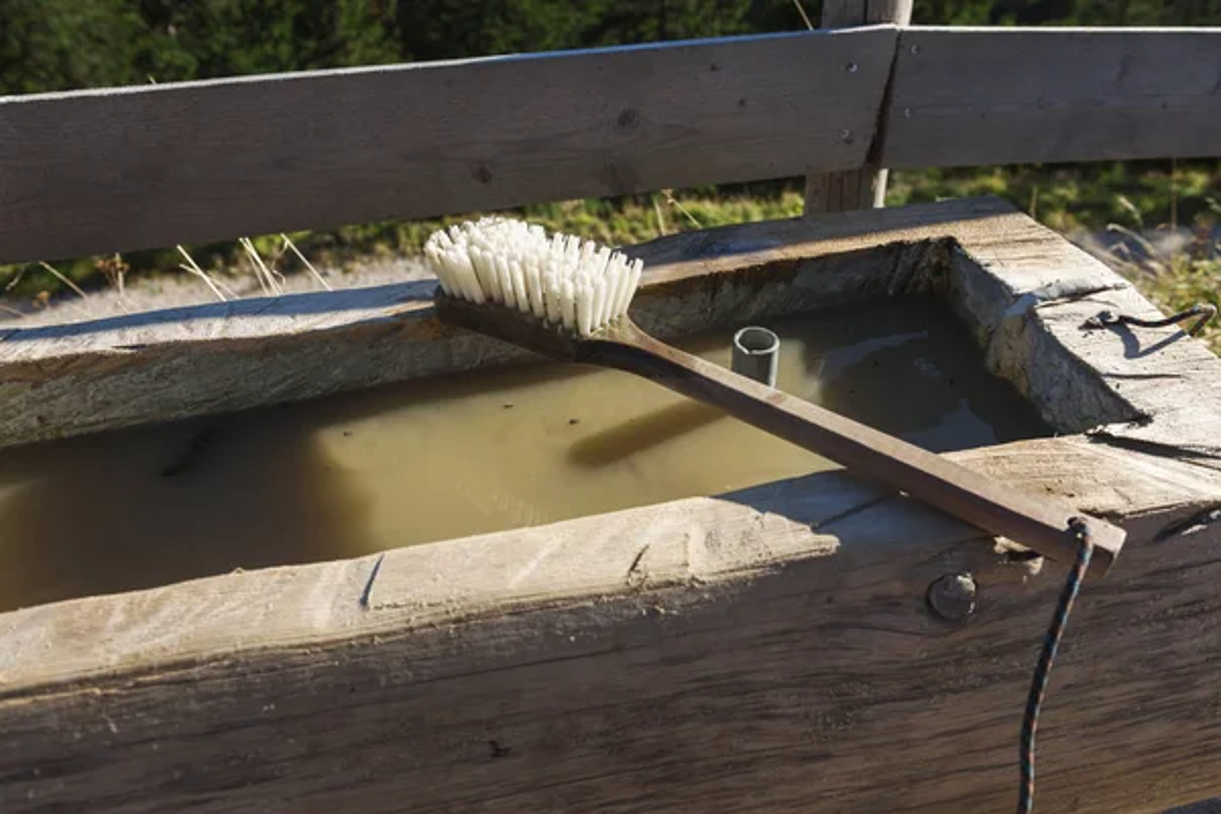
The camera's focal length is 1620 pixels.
distance from camera to the white bristle?
[A] 1.95 m [B] 0.40 m [C] 0.18 m [D] 0.89 m
Answer: D
how far away is pixel (753, 676) from the camera in this shot
[A] 0.78 m [B] 1.59 m
Answer: A
Could you work out the distance between the scrub brush at pixel (601, 334) and the white bristle at pixel (534, 273)? [metres] A rough figure will do.
Answer: 0.05 m.
The wooden brush handle at pixel (859, 448): more than 0.4 m from the lens or not?
[A] No [B] Yes
Answer: B
Estimate how far from the lens the scrub brush is.
[A] 0.35 m [B] 0.90 m [C] 0.56 m
Answer: B
